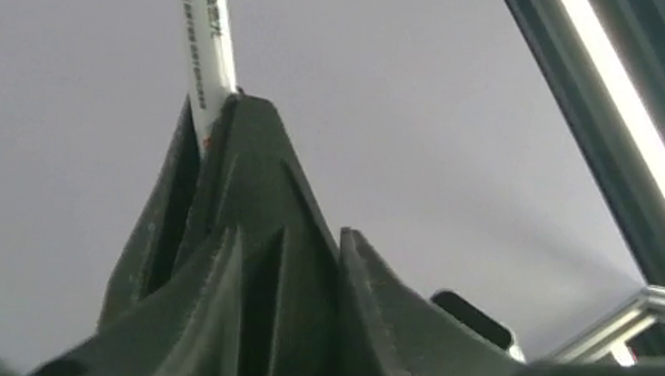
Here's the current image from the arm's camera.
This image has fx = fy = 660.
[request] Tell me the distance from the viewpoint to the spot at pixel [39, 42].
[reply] It's roughly 761 millimetres from the lens.
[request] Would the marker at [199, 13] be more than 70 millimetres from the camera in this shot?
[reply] Yep.
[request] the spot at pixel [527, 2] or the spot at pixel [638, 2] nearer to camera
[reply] The spot at pixel [638, 2], I think.
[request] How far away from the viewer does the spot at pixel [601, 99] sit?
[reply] It's 2640 millimetres away.
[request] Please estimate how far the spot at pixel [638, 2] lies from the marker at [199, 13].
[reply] Straight line: 2390 millimetres.
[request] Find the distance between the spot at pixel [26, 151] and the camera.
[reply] Maybe 759 millimetres.
